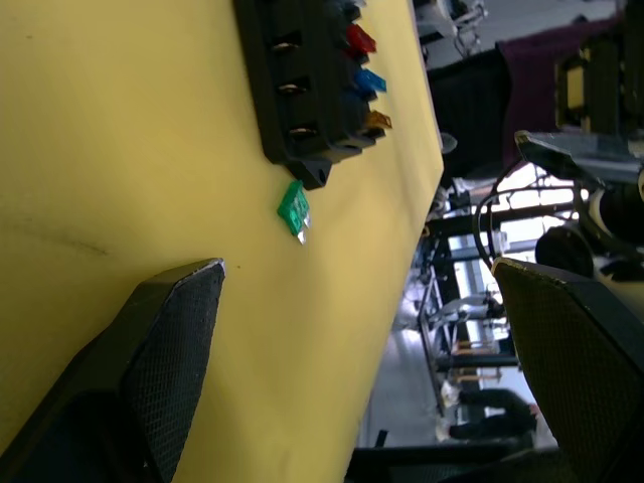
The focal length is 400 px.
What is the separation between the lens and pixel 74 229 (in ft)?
0.222

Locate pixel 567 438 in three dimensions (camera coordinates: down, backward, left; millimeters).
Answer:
(37, -71, -45)

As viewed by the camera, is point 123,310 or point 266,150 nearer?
point 123,310

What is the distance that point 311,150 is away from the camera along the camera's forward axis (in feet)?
0.428

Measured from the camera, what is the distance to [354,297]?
0.175m

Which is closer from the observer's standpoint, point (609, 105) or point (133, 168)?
point (133, 168)

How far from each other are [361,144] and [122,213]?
0.088 m

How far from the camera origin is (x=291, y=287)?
0.419 feet

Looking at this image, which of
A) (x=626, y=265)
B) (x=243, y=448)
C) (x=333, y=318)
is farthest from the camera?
(x=626, y=265)

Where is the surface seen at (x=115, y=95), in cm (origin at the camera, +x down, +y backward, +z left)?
(-2.9, -7.9, 4.2)

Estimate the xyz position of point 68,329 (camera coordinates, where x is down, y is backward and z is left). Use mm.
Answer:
(15, -64, 42)

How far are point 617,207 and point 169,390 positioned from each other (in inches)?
14.21

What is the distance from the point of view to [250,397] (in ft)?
0.324

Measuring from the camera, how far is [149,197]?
3.26 inches

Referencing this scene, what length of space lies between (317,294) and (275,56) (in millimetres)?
81

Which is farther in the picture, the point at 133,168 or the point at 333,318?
the point at 333,318

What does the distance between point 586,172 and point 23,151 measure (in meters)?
0.174

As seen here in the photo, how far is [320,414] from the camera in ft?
0.426

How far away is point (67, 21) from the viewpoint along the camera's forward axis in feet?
0.239

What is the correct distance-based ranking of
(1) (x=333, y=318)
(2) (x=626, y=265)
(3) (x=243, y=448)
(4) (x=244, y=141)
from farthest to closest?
(2) (x=626, y=265)
(1) (x=333, y=318)
(4) (x=244, y=141)
(3) (x=243, y=448)

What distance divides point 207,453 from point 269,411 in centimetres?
2.4

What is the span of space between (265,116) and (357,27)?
0.146ft

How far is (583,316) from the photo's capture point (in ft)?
0.218
